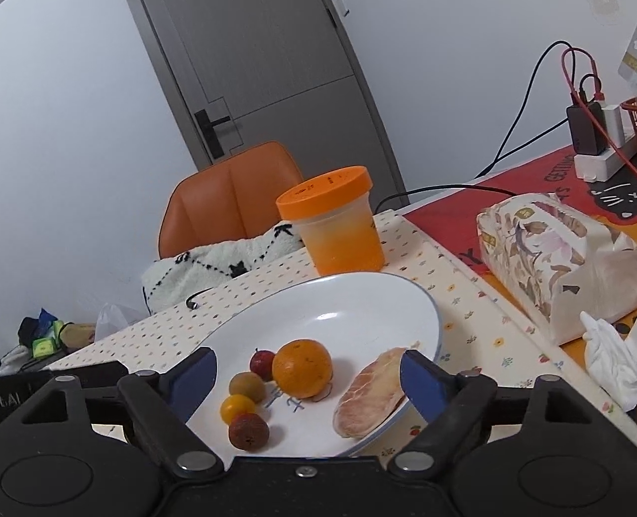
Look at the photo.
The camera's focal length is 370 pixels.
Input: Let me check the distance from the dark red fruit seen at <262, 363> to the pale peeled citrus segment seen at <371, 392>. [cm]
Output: 10.6 centimetres.
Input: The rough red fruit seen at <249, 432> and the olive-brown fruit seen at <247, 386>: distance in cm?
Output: 4.7 centimetres.
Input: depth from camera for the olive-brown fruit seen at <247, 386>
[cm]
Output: 24.8 centimetres.
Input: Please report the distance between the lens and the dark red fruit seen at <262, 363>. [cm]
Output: 27.3 centimetres.
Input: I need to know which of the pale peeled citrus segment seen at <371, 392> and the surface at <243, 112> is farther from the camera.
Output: The surface at <243, 112>.
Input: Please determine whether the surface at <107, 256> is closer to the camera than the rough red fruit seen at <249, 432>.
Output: No.
